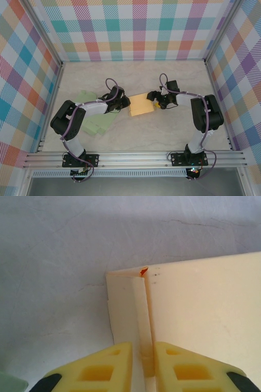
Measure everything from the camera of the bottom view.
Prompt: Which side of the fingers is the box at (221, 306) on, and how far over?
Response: My estimate is 1.8 inches right.

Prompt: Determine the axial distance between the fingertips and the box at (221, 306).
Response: 1.2 inches or so.

